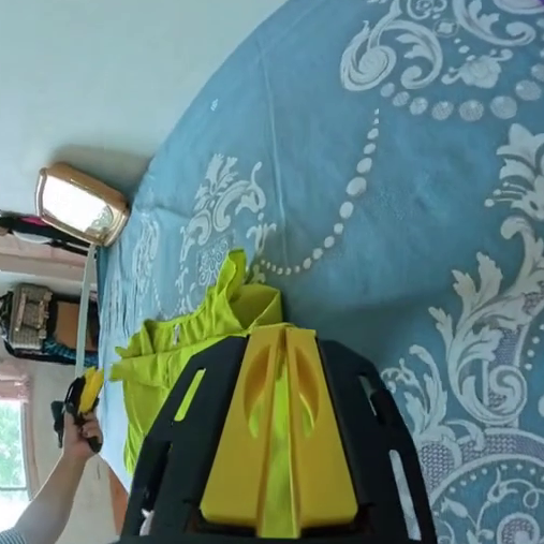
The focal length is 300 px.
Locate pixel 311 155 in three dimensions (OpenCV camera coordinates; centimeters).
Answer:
(4.3, -13.3, 33.2)

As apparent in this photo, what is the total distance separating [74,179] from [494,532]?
1.274 m

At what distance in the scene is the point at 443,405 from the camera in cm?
16.4

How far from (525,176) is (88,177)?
1194 mm

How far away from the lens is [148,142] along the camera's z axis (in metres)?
0.883

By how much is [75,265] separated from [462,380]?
267.3 cm

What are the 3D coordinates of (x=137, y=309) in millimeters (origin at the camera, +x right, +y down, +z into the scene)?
(-374, 92, 787)

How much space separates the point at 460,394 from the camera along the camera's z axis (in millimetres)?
157

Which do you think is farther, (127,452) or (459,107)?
(127,452)

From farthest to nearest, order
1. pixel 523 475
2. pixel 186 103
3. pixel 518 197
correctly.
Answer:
pixel 186 103 → pixel 518 197 → pixel 523 475

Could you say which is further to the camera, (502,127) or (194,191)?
(194,191)

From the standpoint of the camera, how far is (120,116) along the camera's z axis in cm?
76.5

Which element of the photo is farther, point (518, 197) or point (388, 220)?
point (388, 220)

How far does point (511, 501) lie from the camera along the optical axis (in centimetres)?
10.7

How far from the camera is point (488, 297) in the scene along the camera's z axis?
159mm

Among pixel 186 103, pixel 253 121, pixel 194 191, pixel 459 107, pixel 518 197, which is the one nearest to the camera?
pixel 518 197

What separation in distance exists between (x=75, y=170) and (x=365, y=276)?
3.687 ft

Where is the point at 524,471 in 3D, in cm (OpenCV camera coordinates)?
(15.0, 10.7, 11.0)

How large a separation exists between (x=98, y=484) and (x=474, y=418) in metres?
4.104

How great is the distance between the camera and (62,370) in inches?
110.72

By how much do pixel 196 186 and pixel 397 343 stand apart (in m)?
0.500

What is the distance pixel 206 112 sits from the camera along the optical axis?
62.9 centimetres

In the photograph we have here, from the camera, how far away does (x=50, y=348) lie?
226.6cm
